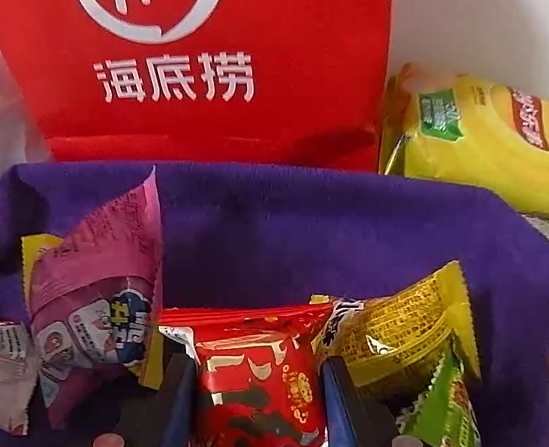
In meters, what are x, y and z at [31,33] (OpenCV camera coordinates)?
(-0.140, -0.116, 0.192)

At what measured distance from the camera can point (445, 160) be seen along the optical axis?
0.226 metres

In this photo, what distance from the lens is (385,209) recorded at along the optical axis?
224 millimetres

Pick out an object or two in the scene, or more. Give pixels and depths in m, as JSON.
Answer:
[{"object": "red bag", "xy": [183, 10], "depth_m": 0.176}, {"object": "red packet", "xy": [257, 401], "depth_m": 0.100}, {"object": "purple cloth", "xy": [316, 224], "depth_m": 0.236}]

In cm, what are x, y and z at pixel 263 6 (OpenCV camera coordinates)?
(-0.4, -9.9, 16.9)

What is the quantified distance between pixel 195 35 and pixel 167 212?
0.367 ft

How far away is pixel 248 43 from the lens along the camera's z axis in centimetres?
18.5

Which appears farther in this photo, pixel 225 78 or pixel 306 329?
pixel 225 78

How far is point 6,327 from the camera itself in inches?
7.39

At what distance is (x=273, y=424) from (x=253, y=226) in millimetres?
153

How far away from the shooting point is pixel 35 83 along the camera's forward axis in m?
0.221

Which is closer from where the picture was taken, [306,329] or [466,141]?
[306,329]

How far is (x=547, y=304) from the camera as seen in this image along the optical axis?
0.569 feet

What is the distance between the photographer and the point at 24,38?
0.195 metres

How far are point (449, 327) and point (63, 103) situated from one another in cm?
24.9

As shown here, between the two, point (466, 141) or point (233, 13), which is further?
point (466, 141)

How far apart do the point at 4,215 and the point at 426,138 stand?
0.278m

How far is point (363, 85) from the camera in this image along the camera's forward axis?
19.1 cm
